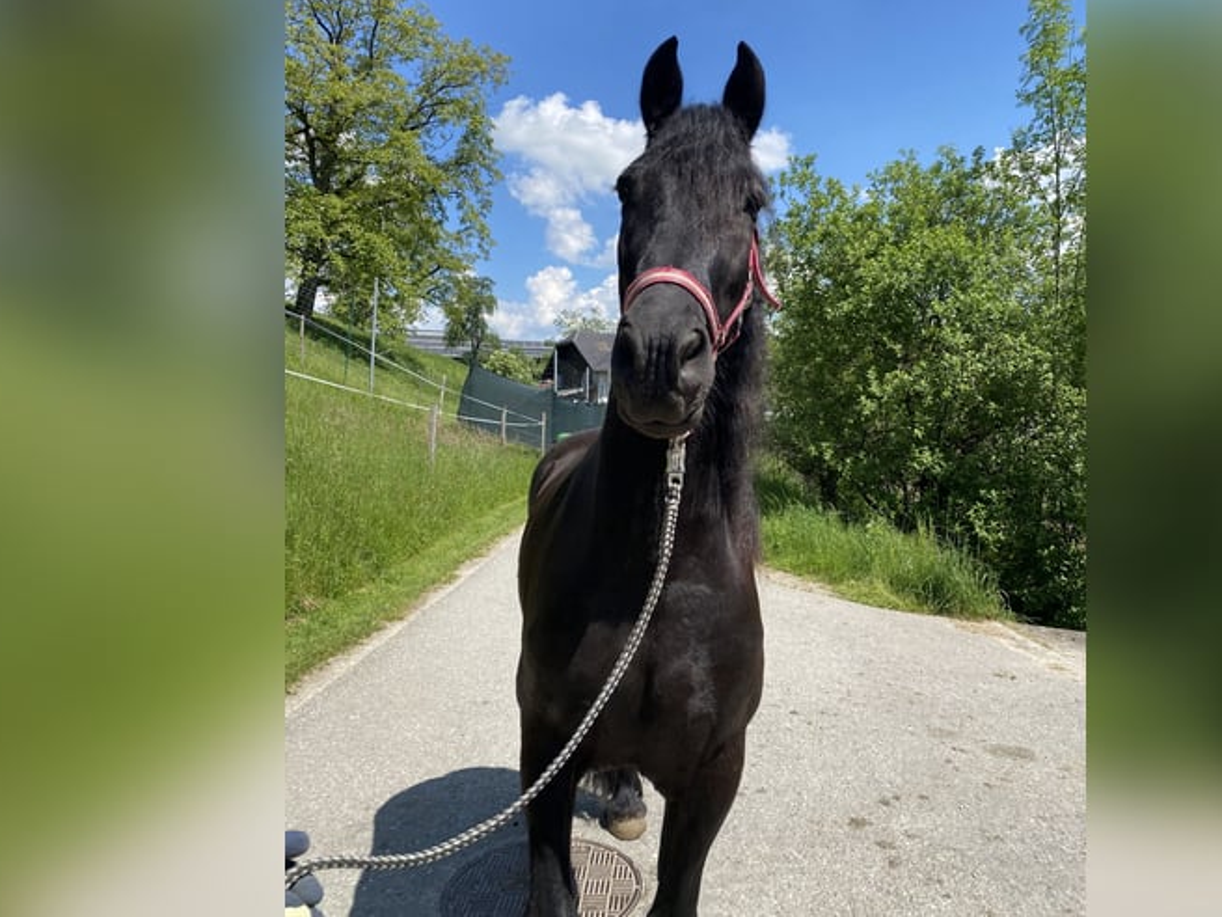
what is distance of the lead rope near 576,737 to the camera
about 1.42 m
